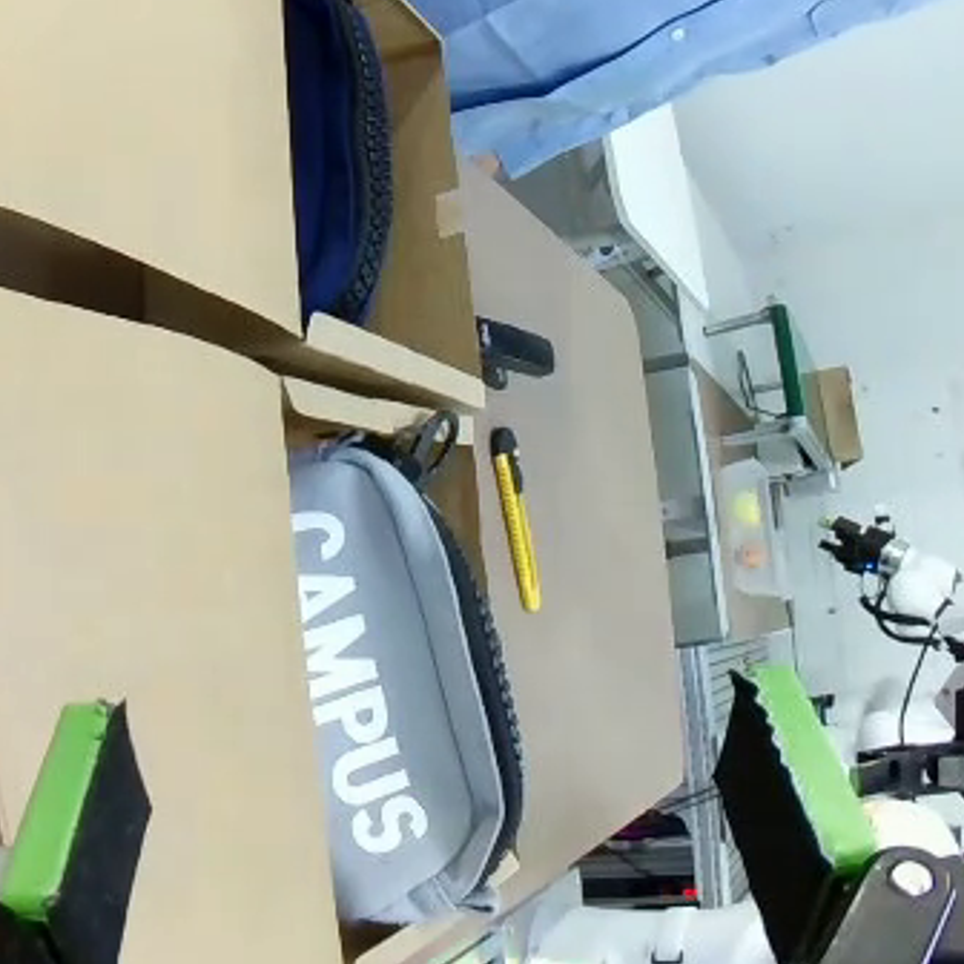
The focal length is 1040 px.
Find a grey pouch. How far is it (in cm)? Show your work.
Pixel: (383, 692)
Edges: (378, 453), (439, 914)
Size in pixels = sqrt((439 - 378)^2 + (914 - 453)^2) = 465 px
Real size ≈ 18.6 cm
Distance = focal length * real size / size in pixels = 1040 * 18.6 / 465 = 41.6 cm
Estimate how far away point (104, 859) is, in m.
0.114
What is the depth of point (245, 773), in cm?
30.9
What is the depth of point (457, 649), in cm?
40.8
